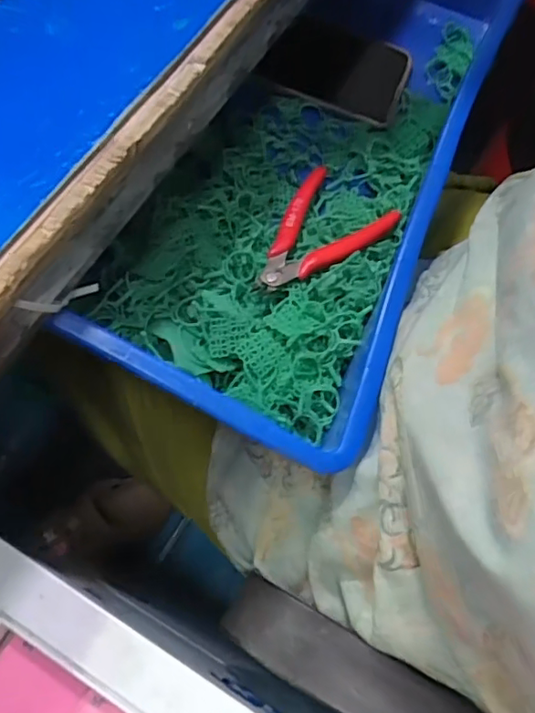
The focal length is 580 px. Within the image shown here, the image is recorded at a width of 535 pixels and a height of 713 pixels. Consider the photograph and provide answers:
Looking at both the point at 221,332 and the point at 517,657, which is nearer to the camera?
the point at 517,657

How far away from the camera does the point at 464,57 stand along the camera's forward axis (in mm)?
495

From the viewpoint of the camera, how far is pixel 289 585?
412 mm

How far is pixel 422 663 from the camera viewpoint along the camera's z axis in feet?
1.062

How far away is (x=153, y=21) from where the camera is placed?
325 mm

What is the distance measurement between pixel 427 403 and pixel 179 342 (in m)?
0.165

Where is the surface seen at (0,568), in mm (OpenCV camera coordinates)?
(-165, 132, 359)

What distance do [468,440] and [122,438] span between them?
414 millimetres

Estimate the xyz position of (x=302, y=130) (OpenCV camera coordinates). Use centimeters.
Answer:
(2.8, -17.7, 47.0)

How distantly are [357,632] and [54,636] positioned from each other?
183 millimetres

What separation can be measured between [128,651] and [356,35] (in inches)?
21.18

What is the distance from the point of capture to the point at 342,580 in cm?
37.1

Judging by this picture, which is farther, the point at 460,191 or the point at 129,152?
the point at 460,191

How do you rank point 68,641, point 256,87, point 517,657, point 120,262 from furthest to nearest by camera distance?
point 256,87 > point 120,262 > point 68,641 > point 517,657

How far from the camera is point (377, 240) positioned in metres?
0.422

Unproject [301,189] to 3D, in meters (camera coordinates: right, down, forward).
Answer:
(0.026, -0.123, 0.438)

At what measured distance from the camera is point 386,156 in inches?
17.89

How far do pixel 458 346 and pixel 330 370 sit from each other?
10.2 cm

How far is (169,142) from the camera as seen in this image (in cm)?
32.4

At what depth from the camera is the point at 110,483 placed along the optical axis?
2.917 ft

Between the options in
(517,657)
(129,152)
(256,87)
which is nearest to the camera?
(517,657)

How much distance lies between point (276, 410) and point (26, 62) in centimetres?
24.5
